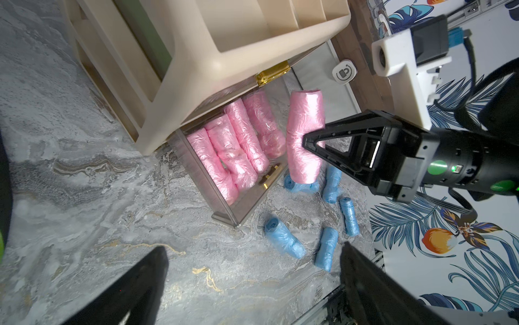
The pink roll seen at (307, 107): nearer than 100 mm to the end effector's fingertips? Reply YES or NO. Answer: NO.
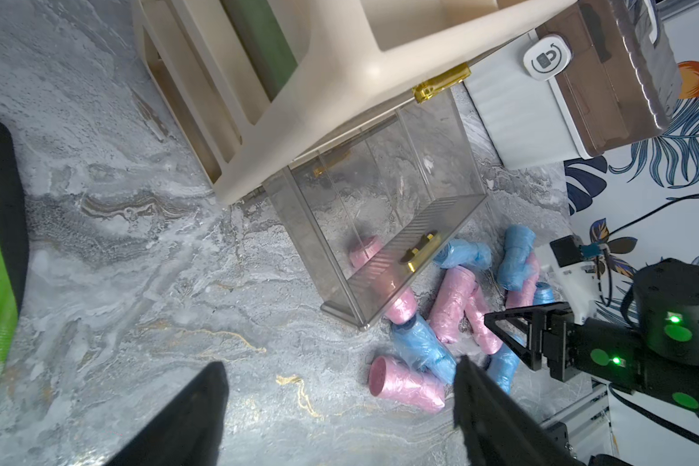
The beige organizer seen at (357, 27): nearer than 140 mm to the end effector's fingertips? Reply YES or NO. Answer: YES.
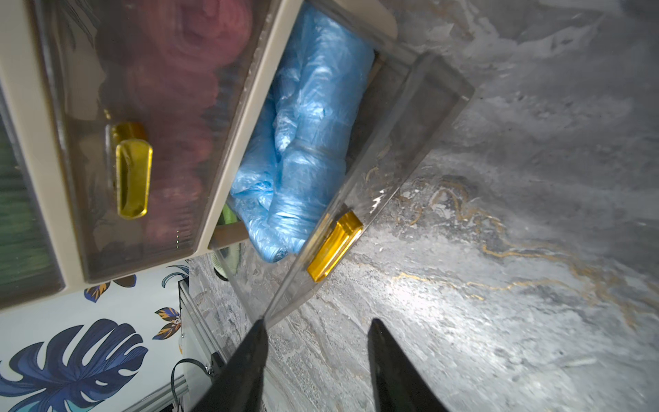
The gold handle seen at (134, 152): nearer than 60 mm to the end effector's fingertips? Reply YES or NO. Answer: NO.
